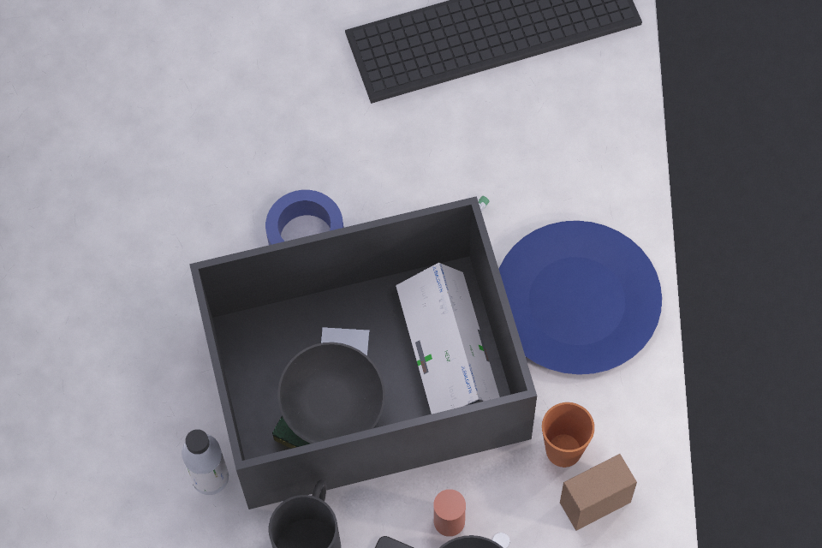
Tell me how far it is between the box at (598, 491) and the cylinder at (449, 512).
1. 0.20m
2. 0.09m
1
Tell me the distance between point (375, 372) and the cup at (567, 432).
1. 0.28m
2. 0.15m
1
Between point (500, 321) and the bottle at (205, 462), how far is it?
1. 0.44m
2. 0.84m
1
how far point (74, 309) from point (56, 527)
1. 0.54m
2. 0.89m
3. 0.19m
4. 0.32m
4
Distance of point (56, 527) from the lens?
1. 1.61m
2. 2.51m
2
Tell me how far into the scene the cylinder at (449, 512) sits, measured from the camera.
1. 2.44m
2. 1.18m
1
